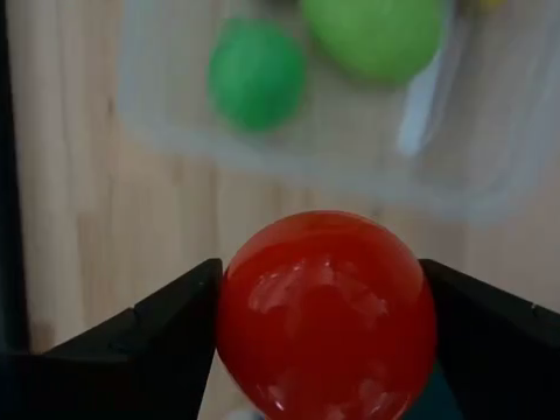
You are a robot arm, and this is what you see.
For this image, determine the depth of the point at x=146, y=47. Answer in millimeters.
218 mm

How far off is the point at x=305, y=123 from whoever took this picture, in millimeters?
206 mm

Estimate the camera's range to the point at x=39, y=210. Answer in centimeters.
24.0 cm

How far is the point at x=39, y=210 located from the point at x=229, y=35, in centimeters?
16.6 cm

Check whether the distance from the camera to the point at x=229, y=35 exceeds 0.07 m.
yep

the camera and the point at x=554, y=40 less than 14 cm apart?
nope

